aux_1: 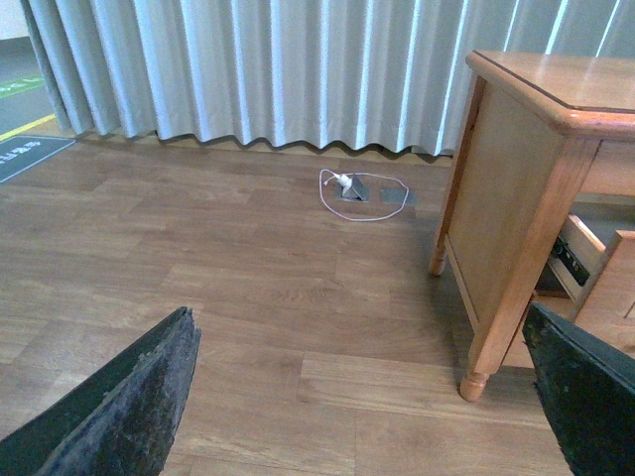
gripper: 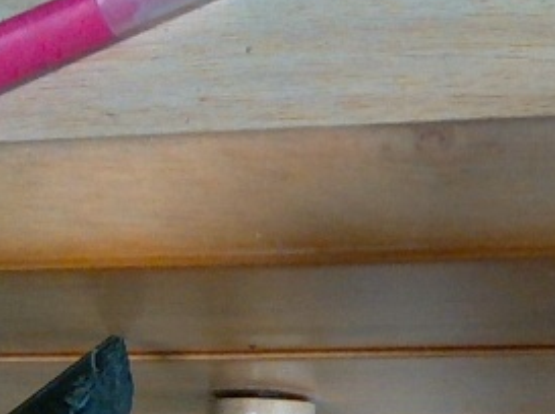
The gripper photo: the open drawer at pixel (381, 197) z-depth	7 cm
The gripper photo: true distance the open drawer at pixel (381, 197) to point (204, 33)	14 cm
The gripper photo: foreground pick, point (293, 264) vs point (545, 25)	Point (293, 264)
